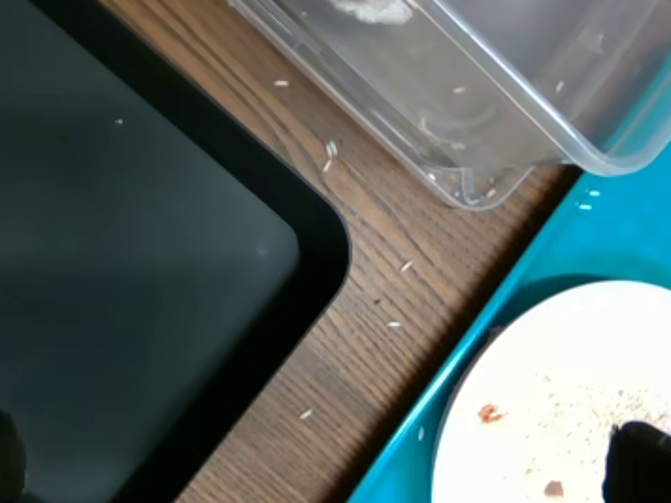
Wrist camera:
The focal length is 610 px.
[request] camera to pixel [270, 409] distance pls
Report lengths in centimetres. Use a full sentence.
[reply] Pixel [270, 409] sits 26.8 centimetres from the camera.
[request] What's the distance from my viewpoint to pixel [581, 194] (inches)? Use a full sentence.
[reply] Measured from the camera, pixel [581, 194] is 12.0 inches away.
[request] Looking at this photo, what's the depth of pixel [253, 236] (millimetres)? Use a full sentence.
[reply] The distance from the camera to pixel [253, 236] is 261 millimetres.
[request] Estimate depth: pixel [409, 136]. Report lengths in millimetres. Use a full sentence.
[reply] Measured from the camera, pixel [409, 136] is 280 millimetres away.
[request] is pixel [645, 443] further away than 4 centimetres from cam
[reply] Yes
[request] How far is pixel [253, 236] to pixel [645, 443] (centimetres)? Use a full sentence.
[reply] The Euclidean distance from pixel [253, 236] to pixel [645, 443] measures 19.3 centimetres.
